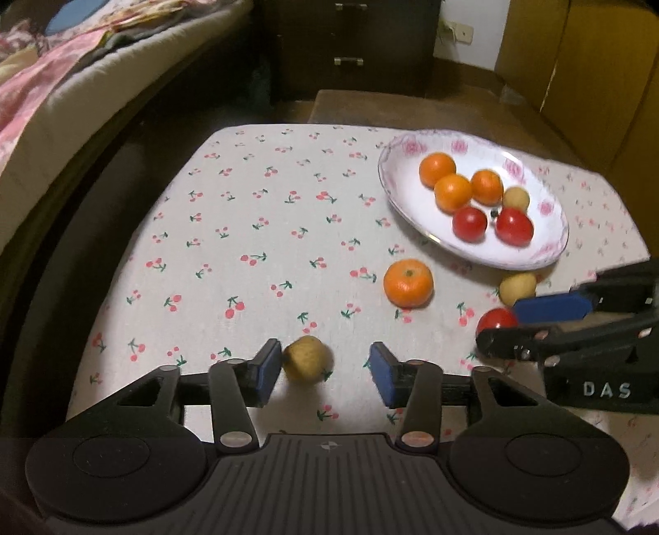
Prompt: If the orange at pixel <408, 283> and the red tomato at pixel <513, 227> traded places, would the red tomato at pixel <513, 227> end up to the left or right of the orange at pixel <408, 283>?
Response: Left

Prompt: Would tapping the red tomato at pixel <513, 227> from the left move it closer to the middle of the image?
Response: No

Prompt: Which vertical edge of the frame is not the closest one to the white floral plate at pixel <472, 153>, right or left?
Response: Left

